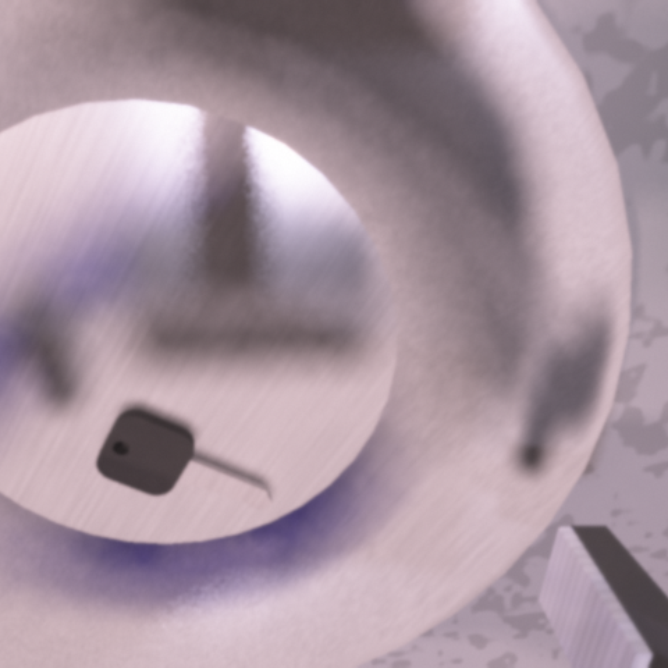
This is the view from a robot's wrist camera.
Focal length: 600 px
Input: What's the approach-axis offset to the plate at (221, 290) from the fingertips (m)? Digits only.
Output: 0.034
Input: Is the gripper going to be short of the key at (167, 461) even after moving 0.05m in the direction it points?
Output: no
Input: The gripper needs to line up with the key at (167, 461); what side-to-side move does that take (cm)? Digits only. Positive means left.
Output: 2.3
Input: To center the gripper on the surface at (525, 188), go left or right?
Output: right
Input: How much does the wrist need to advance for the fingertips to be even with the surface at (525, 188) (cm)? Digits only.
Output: 2.3
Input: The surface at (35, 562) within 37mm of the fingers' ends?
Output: no
